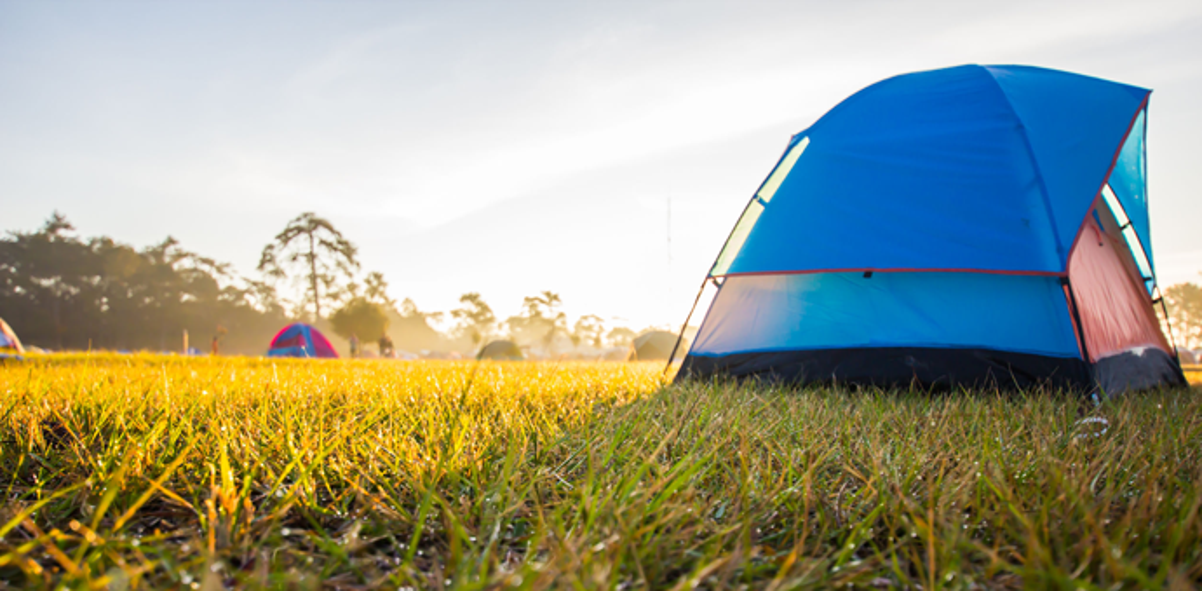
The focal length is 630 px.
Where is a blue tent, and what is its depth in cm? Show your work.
Location: (948, 241)
Endpoints: (708, 279), (1147, 203)
Size in the image = sqrt((1147 - 708)^2 + (279 - 203)^2) = 446 px
Real size ≈ 198.0 cm
Depth = focal length * real size / size in the image = 630 * 198.0 / 446 = 279.7 cm
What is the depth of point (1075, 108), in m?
2.885
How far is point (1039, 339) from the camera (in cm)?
259.2
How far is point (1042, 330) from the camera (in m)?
2.595
